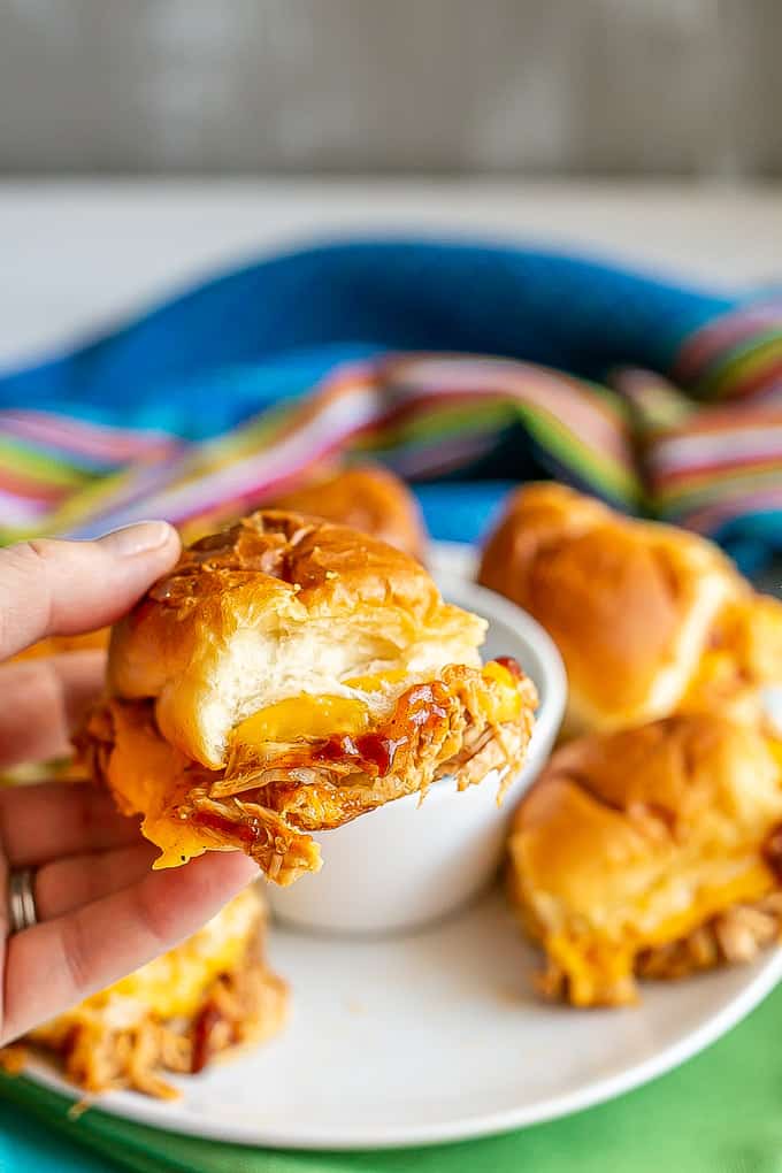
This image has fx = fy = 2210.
Check if the white ceramic bowl is closer to camera than the bun top at (x=278, y=627). Reply YES or NO. NO
Who's closer to the camera, the spot at (x=768, y=815) or the spot at (x=389, y=666)? The spot at (x=389, y=666)
Tell me the distance from the viewpoint to the slider sandwich at (x=296, y=694). 34.9 cm
